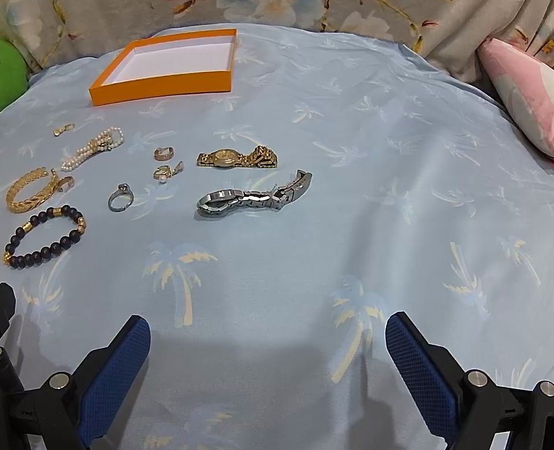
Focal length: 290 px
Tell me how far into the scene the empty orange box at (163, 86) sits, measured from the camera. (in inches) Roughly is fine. 13 inches, roughly.
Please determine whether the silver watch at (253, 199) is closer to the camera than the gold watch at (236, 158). Yes.
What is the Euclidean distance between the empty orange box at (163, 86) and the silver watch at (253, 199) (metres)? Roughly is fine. Around 0.26 metres.
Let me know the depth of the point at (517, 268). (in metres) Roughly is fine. Somewhere near 0.17 metres.
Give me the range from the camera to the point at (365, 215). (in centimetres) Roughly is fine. Looks like 20 centimetres.
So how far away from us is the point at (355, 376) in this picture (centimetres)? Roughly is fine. 12 centimetres from the camera.
